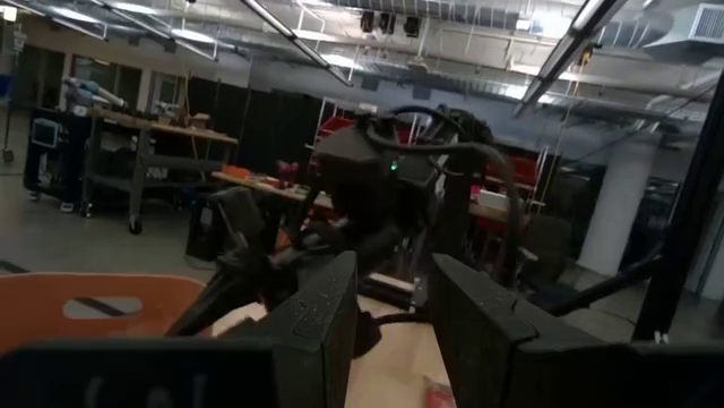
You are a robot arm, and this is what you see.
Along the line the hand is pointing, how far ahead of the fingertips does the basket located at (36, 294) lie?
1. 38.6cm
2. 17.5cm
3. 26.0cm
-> 2
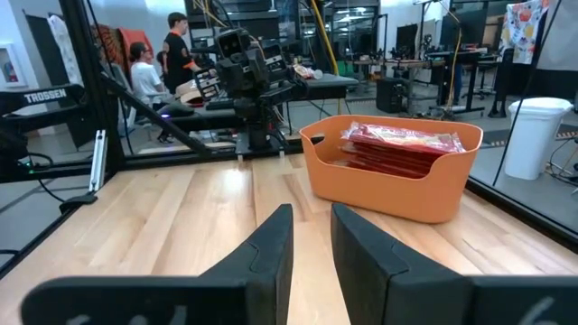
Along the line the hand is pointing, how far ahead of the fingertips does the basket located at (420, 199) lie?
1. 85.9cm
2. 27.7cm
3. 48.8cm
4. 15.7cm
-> 2
